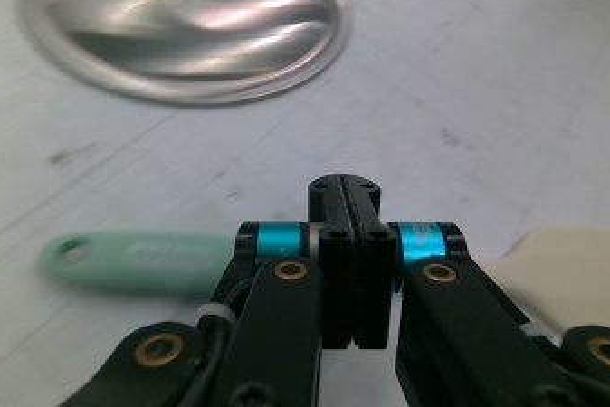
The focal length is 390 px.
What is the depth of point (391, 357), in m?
0.106
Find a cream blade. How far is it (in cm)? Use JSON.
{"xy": [589, 279], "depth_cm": 14.0}
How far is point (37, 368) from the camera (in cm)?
9.7
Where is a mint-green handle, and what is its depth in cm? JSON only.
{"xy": [136, 257], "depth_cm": 11.1}
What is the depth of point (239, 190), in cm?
13.5
